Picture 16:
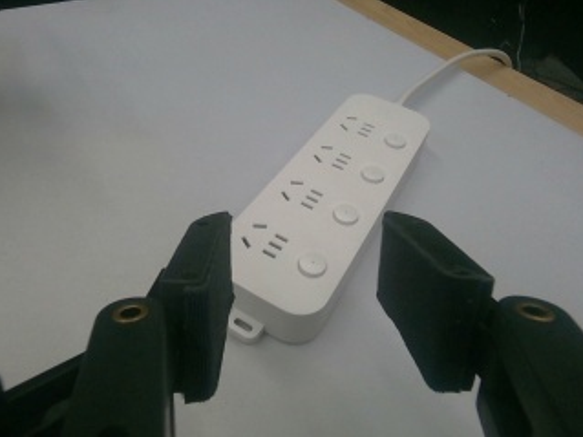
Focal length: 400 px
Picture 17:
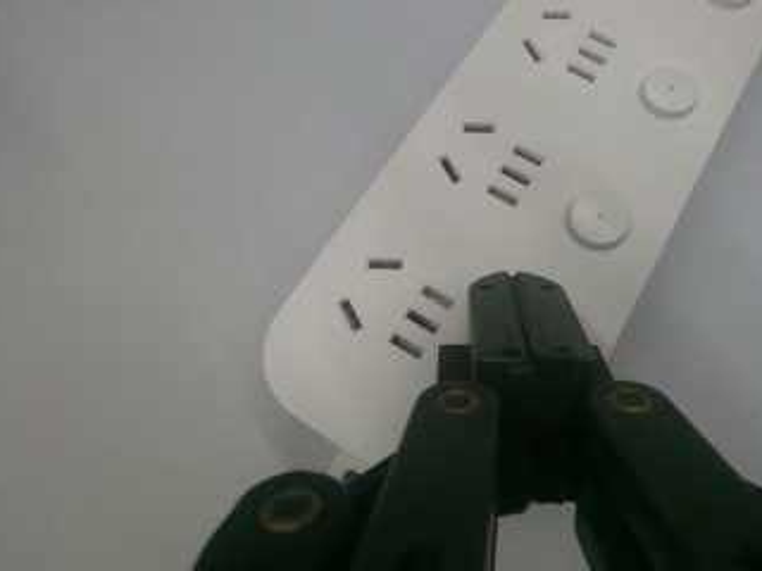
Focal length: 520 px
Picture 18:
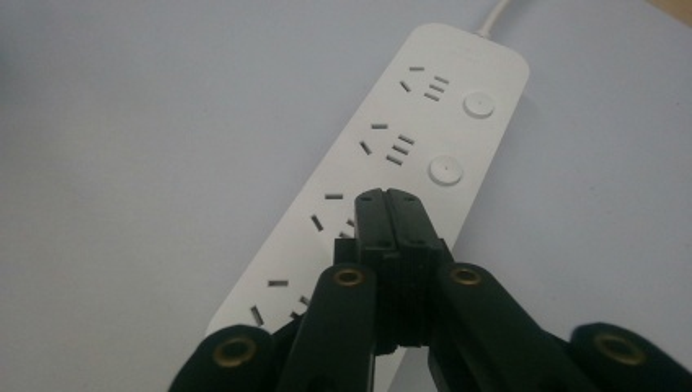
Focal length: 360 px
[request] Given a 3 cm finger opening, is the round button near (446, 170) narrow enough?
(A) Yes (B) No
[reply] (A)
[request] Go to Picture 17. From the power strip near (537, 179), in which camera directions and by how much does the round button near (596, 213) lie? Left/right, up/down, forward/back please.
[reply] 1.3 cm right, 0.9 cm down and 0.4 cm back
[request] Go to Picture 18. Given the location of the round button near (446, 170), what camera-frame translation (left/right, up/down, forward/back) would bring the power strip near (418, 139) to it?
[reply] 1.0 cm right, 1.5 cm down and 0.8 cm back
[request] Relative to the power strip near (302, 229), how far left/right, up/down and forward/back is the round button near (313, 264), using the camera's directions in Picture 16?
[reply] 0.4 cm right, 1.7 cm down and 1.7 cm back
